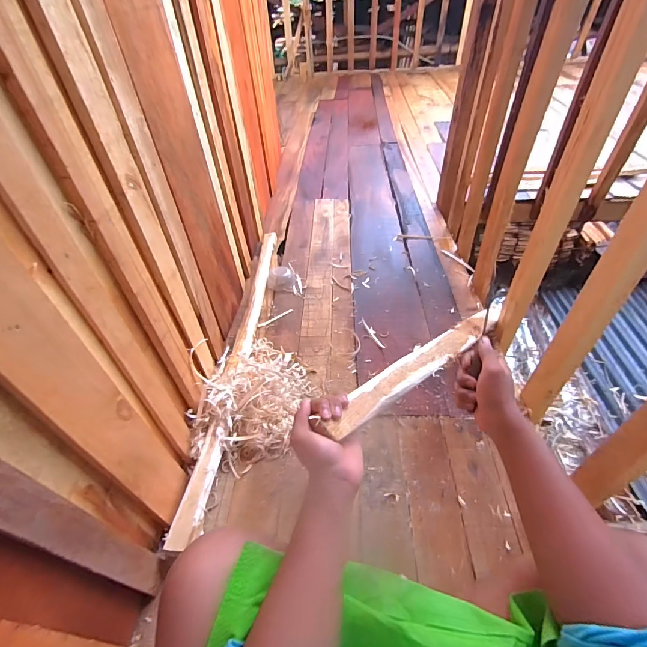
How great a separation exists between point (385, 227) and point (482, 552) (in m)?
1.025

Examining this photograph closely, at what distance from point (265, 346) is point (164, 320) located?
32.4 cm

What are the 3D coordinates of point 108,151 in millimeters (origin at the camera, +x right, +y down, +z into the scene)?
(-300, -238, 480)

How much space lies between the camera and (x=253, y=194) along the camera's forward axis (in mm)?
1228

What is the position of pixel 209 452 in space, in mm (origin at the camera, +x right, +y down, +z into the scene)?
(-221, 247, 669)

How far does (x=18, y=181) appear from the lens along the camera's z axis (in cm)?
34.8

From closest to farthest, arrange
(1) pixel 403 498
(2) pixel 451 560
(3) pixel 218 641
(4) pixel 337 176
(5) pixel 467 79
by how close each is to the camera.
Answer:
1. (3) pixel 218 641
2. (2) pixel 451 560
3. (1) pixel 403 498
4. (5) pixel 467 79
5. (4) pixel 337 176

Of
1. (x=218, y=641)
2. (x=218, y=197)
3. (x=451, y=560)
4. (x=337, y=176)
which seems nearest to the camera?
(x=218, y=641)

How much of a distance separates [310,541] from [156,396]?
362 millimetres

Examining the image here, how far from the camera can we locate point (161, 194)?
2.031 ft

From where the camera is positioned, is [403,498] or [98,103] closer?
[98,103]

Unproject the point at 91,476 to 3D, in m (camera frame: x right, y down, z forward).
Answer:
(-0.303, 0.198, 0.446)

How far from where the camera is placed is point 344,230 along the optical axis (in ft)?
4.336

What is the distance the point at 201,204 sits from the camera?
0.790m

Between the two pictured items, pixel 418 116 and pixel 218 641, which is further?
pixel 418 116

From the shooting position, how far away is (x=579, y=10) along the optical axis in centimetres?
63.8

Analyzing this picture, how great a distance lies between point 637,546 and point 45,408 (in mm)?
637

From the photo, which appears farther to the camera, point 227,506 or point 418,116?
point 418,116

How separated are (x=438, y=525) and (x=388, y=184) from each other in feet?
4.479

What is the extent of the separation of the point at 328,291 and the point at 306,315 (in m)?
0.122

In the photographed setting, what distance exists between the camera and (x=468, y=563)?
576 millimetres

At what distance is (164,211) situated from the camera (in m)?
0.629

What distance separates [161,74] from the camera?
628 millimetres
